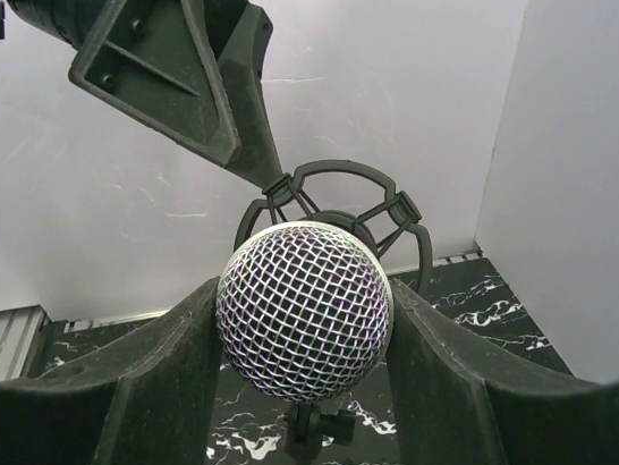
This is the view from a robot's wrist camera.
Comparing the surface at [204, 189] and the surface at [61, 32], the smaller distance from the camera belongs to the surface at [61, 32].
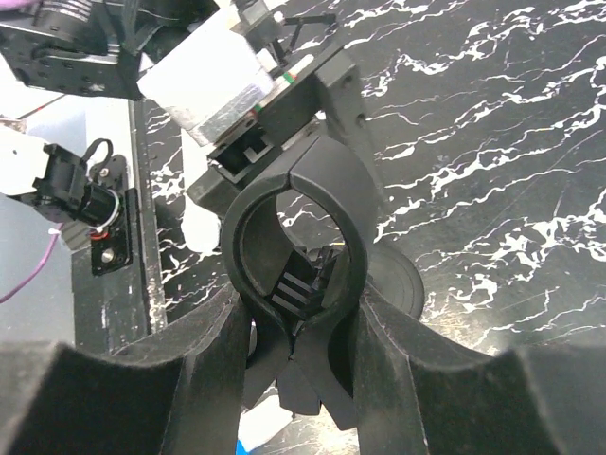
Comparing the surface at [149, 142] and the surface at [329, 435], the smaller distance from the camera belongs to the surface at [329, 435].
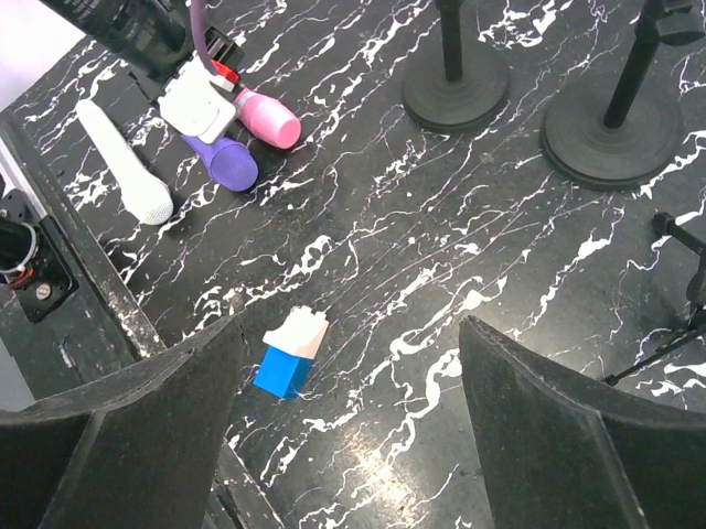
Comparing the surface at [136, 354] and the surface at [274, 44], the smaller distance from the camera belongs to the surface at [136, 354].
